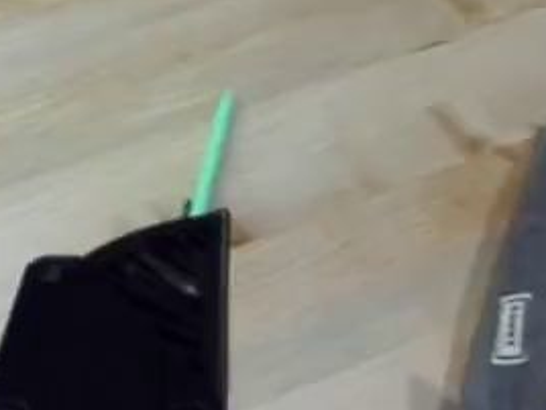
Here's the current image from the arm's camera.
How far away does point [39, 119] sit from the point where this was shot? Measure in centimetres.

Close to 47.9 cm.

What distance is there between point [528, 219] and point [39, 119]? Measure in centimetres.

Around 30.7 cm, point to point.

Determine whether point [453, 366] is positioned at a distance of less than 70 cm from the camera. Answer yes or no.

Yes

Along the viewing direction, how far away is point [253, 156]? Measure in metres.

0.479 m, roughly.

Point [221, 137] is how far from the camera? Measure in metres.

About 0.476 m from the camera.

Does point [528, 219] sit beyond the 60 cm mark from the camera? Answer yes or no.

No

